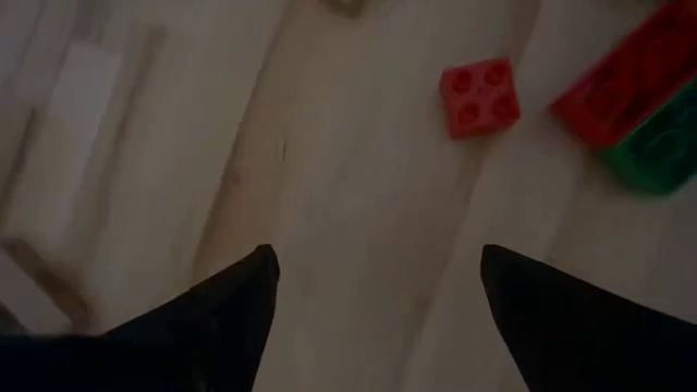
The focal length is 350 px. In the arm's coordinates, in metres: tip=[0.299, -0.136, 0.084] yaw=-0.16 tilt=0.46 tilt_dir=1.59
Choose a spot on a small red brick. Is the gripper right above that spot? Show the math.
Small red brick: at (478, 97)
Going straight down, the gripper lands at: (383, 249)
Error right in the picture ≈ 0.047 m
Error up in the picture ≈ 0.074 m
Picture right, in the arm's axes = (cos(yaw), sin(yaw)) = (cos(-0.16), sin(-0.16)) = (0.987, -0.159)
Picture up, in the arm's axes = (-sin(yaw), cos(yaw)) = (0.159, 0.987)
Move = error right × picture right + error up × picture up = 0.047 × (0.987, -0.159) + 0.074 × (0.159, 0.987) = (0.058, 0.066) m
Goal = tip + move = (0.299, -0.136) + (0.058, 0.066) = (0.357, -0.070) m
Length of the move = √(0.058² + 0.066²) = 0.088 m
Lined up (within 0.02 m)? 0.088 ≥ 0.02, so no
